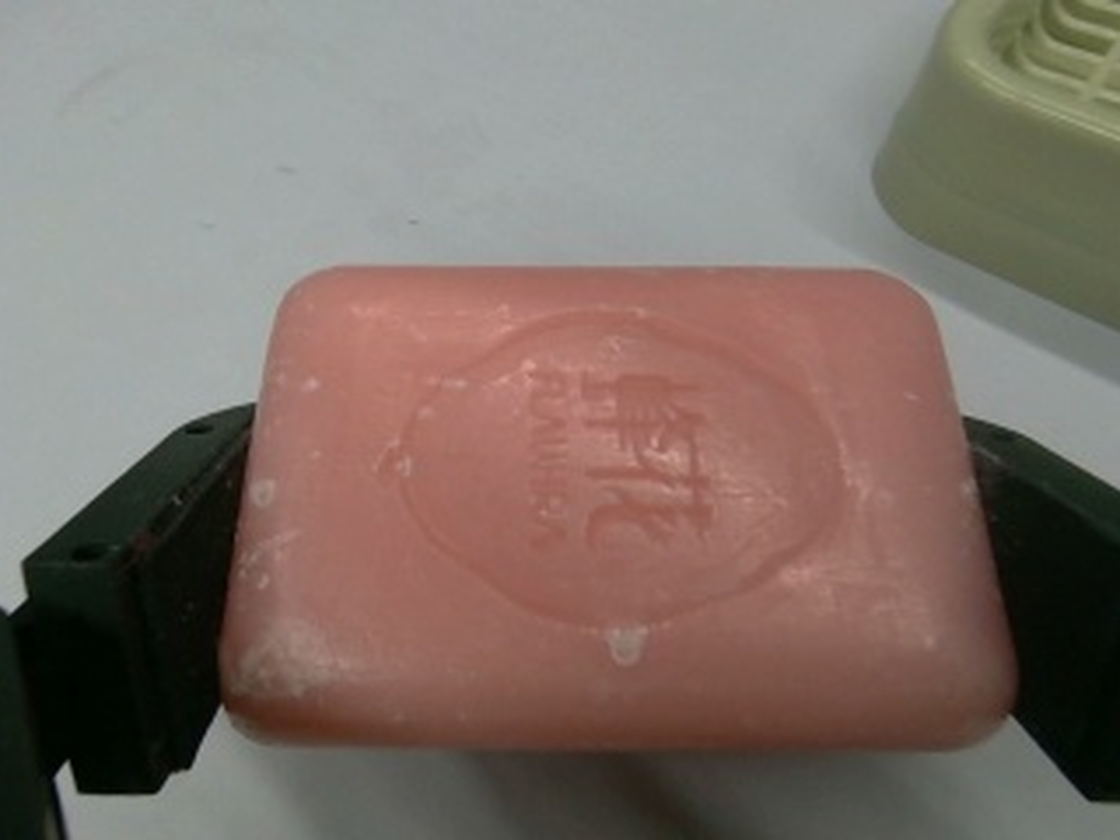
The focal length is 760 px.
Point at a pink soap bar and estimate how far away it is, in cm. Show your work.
Location: (610, 537)
Endpoints: (243, 509), (978, 509)
Size in the image = 978 - 243 = 735 px
Physical size ≈ 7.1 cm
Depth = focal length × physical size / size in the image = 760 × 7.1 / 735 = 7.3 cm
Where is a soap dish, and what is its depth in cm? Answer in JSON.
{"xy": [1072, 162], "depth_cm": 12.1}
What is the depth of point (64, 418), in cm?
15.0
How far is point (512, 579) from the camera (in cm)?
6.8
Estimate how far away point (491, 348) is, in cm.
7.8
